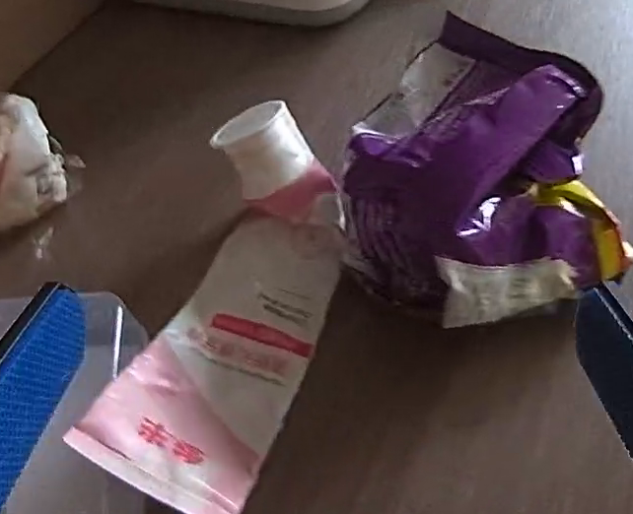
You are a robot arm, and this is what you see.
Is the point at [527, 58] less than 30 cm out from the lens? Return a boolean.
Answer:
true
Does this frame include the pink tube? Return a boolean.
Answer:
true
